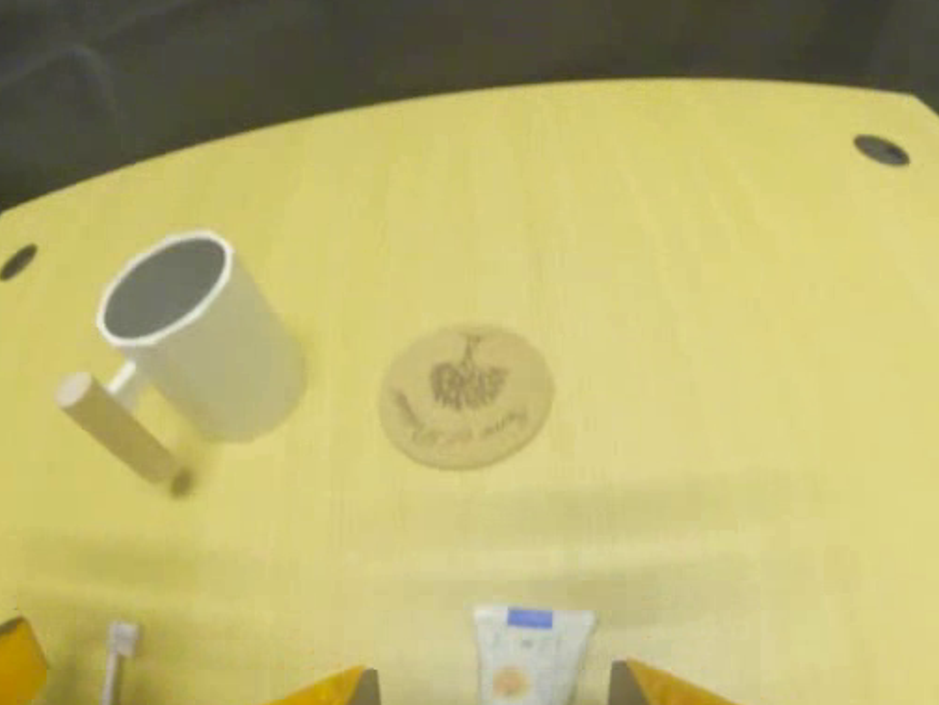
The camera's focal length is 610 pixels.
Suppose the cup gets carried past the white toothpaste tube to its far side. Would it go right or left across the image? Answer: Right.
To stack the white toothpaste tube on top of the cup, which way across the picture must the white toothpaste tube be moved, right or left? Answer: Left.
